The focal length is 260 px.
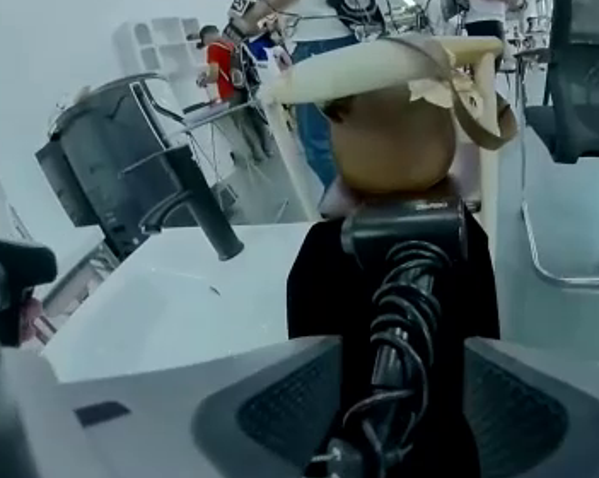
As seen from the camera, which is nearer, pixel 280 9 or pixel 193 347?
pixel 193 347

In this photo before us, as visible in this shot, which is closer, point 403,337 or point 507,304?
point 403,337

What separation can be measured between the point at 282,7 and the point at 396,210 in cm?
94.4

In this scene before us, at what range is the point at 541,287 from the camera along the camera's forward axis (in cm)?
52.7

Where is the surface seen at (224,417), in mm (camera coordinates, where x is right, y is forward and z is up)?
(-20, 58, -42)

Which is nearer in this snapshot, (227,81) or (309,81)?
(309,81)

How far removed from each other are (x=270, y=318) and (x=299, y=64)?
0.324 metres

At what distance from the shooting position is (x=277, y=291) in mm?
338

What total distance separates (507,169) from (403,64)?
4.057ft

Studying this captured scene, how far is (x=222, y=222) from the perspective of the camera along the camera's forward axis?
1.358 ft

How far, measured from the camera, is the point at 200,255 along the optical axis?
49.5 cm

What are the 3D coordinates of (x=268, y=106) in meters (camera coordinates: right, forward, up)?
(-0.062, 0.419, 0.219)

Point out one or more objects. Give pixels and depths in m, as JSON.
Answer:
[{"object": "black hair dryer", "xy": [403, 255], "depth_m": 0.196}]

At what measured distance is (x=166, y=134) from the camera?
1.515 m

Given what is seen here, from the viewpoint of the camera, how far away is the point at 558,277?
0.502 metres

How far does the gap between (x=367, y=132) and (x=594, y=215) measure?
1.051 m

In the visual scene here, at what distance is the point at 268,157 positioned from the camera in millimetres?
2980

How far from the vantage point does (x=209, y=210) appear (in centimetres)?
39.6
